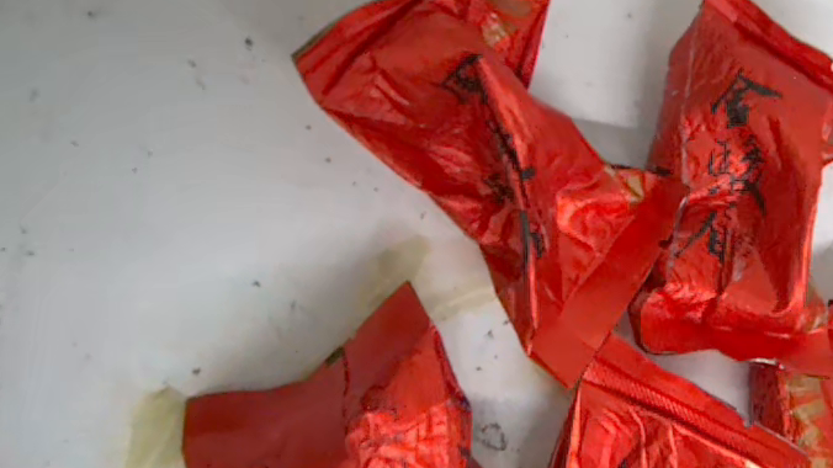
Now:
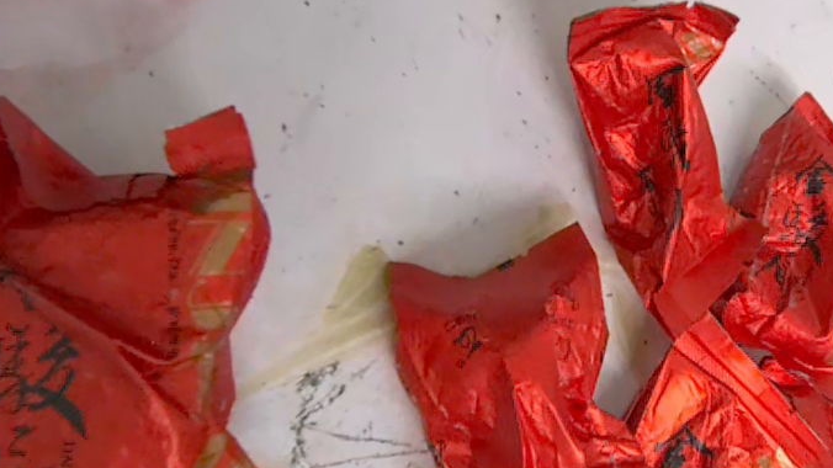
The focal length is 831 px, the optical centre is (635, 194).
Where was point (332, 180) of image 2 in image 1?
[77, 335]
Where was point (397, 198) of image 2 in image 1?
[174, 322]
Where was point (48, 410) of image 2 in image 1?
out of view
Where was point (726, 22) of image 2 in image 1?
out of view
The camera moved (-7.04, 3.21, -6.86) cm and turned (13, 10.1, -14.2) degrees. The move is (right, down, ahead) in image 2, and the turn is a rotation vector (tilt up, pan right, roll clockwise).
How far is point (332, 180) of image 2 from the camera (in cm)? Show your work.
In image 1: (77, 335)
Lens distortion: small
Corrected for the turn = (77, 335) rotated by (-13, -10.1, 14.2) degrees = (-254, 381)
Shift in x = -254 − 332 = -586 px
Pixels from centre = -254 − 635 = -889 px
Depth = (focal length × move right − pixels from centre × move ahead) / shift = (831 × (-7.04) − (-889) × (-6.86)) / (-586) = (-5850.24 − 6098.54) / (-586) = -11948.78 / (-586) = 20.4 cm
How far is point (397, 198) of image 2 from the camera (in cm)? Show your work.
In image 1: (174, 322)
Lens distortion: small
Corrected for the turn = (174, 322) rotated by (-13, -10.1, 14.2) degrees = (-119, 392)
Shift in x = -119 − 397 = -516 px
Pixels from centre = -119 − 635 = -754 px
Depth = (focal length × move right − pixels from centre × move ahead) / shift = (831 × (-7.04) − (-754) × (-6.86)) / (-516) = (-5850.24 − 5172.44) / (-516) = -11022.68 / (-516) = 21.4 cm
